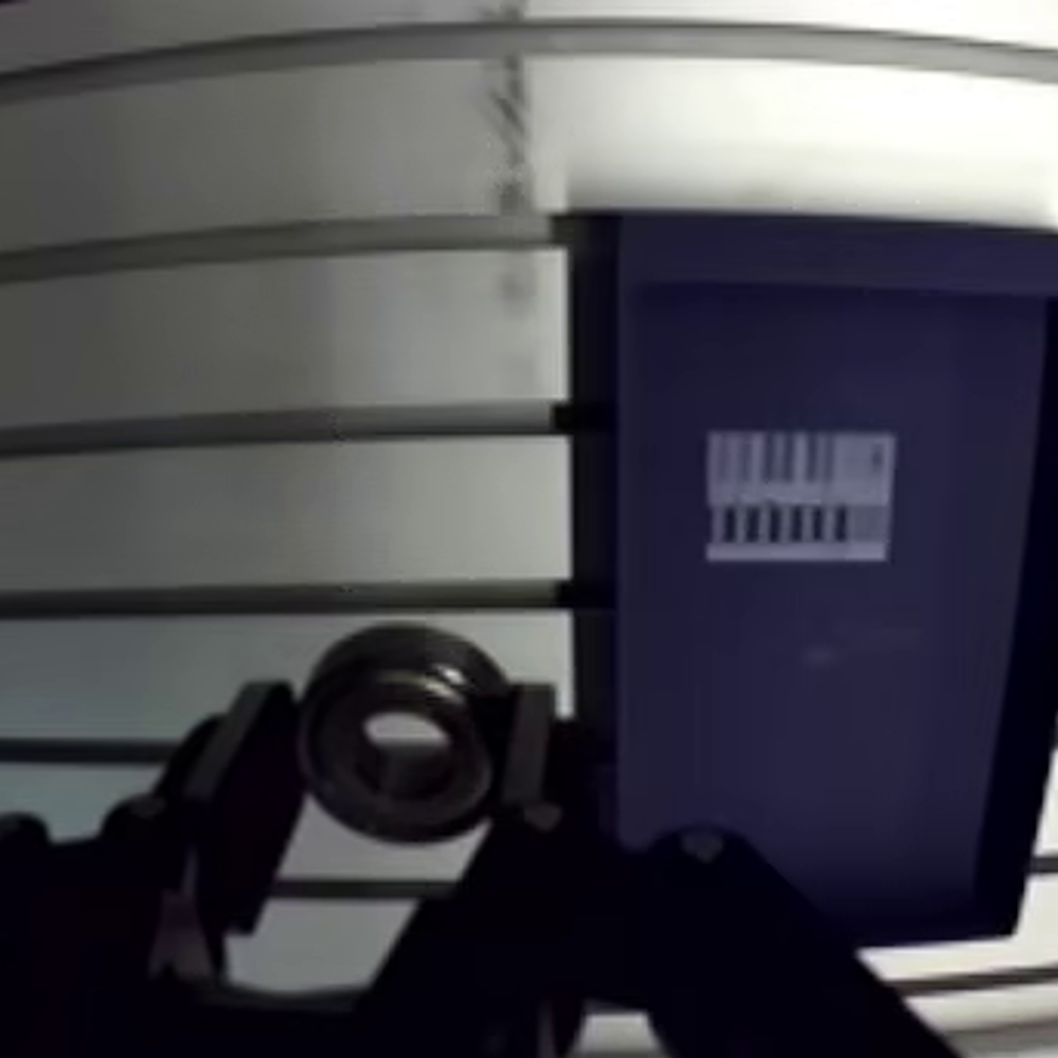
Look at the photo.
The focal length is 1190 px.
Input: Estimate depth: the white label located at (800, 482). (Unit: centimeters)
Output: 31.1 centimeters
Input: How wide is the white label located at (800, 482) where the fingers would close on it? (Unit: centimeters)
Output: 3.5 centimeters
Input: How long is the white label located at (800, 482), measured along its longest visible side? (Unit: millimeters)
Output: 50 millimeters
